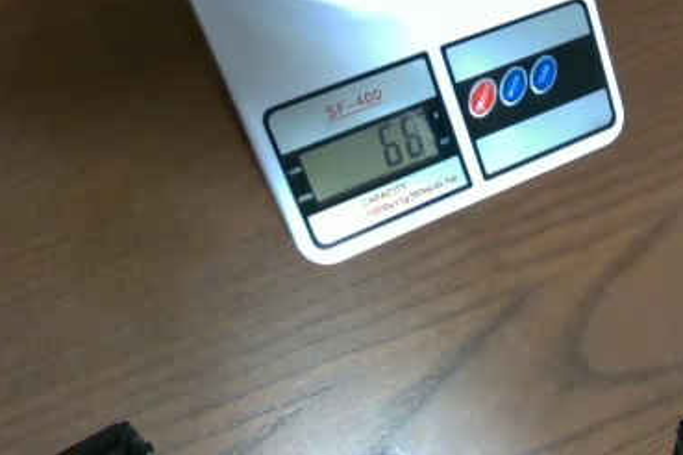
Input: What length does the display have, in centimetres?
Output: The longest side of the display is approximately 5.2 cm.
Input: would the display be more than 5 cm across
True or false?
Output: False.
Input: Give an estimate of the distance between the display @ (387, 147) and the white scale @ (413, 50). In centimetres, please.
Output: The straight-line distance between the display @ (387, 147) and the white scale @ (413, 50) is 3.8 cm.
